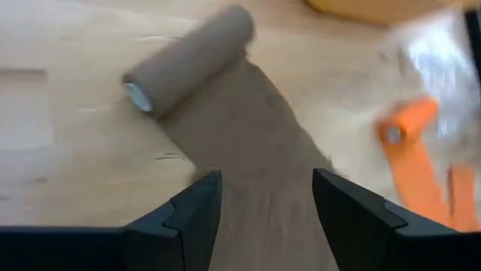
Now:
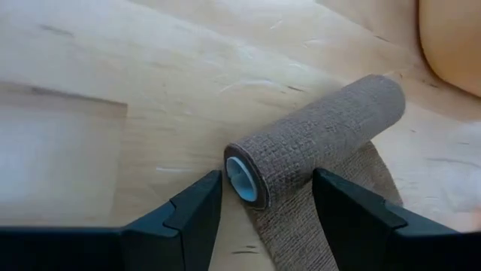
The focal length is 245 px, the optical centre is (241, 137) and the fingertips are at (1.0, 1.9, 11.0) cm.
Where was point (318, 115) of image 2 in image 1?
[187, 46]
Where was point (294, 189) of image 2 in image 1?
[181, 100]
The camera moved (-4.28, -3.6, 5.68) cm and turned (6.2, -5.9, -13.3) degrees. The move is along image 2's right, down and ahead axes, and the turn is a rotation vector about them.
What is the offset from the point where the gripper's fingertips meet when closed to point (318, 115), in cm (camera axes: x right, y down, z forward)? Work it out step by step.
In image 1: (187, 46)
Lens distortion: small
Corrected for the turn = (187, 46) rotated by (-6.2, 5.9, 13.3) degrees = (232, 69)
Disparity in x = 232 − 318 = -86 px
Pixels from centre = 232 − 241 = -9 px
Depth = (focal length × move right − pixels from centre × move ahead) ÷ disparity = (245 × (-4.28) − (-9) × 5.68) ÷ (-86) = (-1048.6 − (-51.12)) ÷ (-86) = -997.48 ÷ (-86) = 11.6 cm
Right of the camera = (x − centre x) × depth ÷ focal length = (318 − 241) × 11.6 ÷ 245 = 3.6 cm
Down from the camera = (y − centre y) × depth ÷ focal length = (115 − 137) × 11.6 ÷ 245 = -1.0 cm
Offset = (right, down, depth) − fingertips = (3.6, -1.0, 11.6) − (1.0, 1.9, 11.0) = (2.6, -2.9, 0.6) cm
Between the fingers? no
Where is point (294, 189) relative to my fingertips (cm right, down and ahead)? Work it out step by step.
In image 1: (181, 100)
Lens distortion: small
Corrected for the turn = (181, 100) rotated by (-6.2, 5.9, 13.3) degrees = (214, 117)
Disparity in x = 214 − 294 = -80 px
Pixels from centre = 214 − 241 = -27 px
Depth = (focal length × move right − pixels from centre × move ahead) ÷ disparity = (245 × (-4.28) − (-27) × 5.68) ÷ (-80) = (-1048.6 − (-153.36)) ÷ (-80) = -895.24 ÷ (-80) = 11.2 cm
Right of the camera = (x − centre x) × depth ÷ focal length = (294 − 241) × 11.2 ÷ 245 = 2.4 cm
Down from the camera = (y − centre y) × depth ÷ focal length = (189 − 137) × 11.2 ÷ 245 = 2.4 cm
Offset = (right, down, depth) − fingertips = (2.4, 2.4, 11.2) − (1.0, 1.9, 11.0) = (1.4, 0.5, 0.2) cm
Between the fingers? yes
